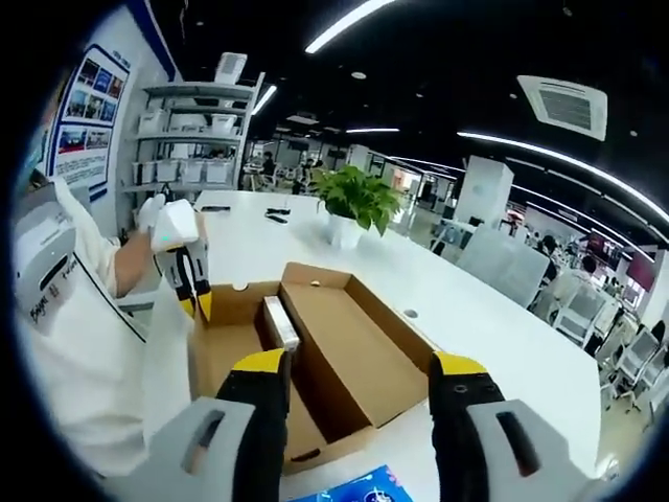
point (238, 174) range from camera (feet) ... 6.7
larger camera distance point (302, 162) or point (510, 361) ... point (302, 162)
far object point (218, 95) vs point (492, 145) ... point (492, 145)
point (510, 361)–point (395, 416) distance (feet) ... 1.5
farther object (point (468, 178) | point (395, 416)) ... point (468, 178)
